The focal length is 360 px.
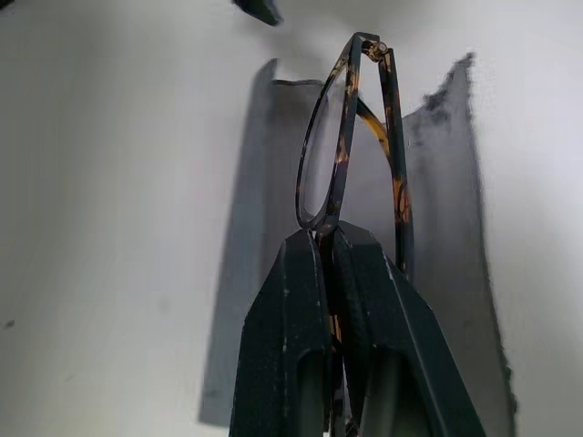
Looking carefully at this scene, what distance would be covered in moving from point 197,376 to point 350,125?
0.110 meters

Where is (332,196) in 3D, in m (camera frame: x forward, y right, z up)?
(0.092, 0.012, 0.006)

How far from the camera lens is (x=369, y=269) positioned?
0.227ft

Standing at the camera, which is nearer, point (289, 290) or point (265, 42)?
point (289, 290)

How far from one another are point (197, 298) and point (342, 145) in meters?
0.095

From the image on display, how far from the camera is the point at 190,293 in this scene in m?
0.153

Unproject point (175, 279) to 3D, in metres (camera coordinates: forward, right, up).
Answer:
(0.155, -0.048, -0.027)

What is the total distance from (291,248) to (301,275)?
0.010 m

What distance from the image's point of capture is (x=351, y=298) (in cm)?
6.5

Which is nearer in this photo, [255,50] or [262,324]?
[262,324]

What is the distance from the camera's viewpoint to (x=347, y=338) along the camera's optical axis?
0.210 ft

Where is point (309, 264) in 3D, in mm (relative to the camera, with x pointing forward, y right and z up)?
(73, 5, -9)

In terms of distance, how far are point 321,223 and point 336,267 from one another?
0.020 m

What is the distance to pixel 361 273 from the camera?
68 mm

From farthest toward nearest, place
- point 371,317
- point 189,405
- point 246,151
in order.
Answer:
point 246,151, point 189,405, point 371,317

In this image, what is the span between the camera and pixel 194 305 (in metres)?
0.151

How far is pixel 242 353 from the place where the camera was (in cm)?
6.1

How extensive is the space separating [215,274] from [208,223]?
25 millimetres

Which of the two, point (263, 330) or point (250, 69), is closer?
point (263, 330)

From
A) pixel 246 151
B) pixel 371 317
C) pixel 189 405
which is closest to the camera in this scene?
pixel 371 317

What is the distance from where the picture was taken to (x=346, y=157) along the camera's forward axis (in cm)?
9.4

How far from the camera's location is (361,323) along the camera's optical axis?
61 mm

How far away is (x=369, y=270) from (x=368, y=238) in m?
0.012
